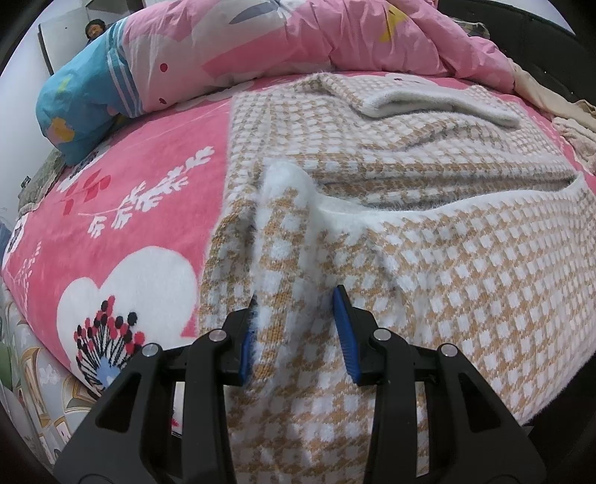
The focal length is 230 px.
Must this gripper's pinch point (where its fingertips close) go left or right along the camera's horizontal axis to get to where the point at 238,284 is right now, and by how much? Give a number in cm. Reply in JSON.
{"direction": "left", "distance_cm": 3.3}

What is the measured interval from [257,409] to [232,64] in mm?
503

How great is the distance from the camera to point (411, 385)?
0.052m

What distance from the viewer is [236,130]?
192mm

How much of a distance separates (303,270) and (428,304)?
0.211 feet

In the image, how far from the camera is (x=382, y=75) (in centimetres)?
34.6

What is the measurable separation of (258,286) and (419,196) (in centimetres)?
11.3

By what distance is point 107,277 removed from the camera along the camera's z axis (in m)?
0.148

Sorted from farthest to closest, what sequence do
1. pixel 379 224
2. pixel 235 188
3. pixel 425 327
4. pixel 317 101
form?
pixel 317 101 → pixel 235 188 → pixel 379 224 → pixel 425 327

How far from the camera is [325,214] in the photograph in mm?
125

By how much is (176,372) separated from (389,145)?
0.183 meters

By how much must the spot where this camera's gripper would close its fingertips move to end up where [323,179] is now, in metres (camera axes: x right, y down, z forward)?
(0.015, -0.071, 0.007)

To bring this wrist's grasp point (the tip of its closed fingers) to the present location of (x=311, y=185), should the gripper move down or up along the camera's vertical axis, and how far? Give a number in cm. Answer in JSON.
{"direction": "up", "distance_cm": 6.2}

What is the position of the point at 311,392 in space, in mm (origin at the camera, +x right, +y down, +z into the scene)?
(6, 69, 86)

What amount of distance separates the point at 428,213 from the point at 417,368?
8.7cm

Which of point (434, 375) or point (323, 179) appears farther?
point (323, 179)

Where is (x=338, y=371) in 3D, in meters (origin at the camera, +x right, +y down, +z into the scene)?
(0.018, 0.060, 0.089)

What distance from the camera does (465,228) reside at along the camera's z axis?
0.351ft

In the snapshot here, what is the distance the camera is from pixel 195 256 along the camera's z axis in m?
0.150

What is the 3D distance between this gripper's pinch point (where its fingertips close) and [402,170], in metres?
0.102

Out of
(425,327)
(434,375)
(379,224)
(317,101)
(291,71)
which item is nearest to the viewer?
(434,375)

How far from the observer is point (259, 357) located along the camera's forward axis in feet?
0.261

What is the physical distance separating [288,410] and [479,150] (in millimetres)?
208

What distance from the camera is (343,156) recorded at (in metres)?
0.136

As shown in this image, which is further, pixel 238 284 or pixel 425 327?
pixel 238 284

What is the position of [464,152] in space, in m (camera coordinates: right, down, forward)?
(0.119, -0.062, 0.125)
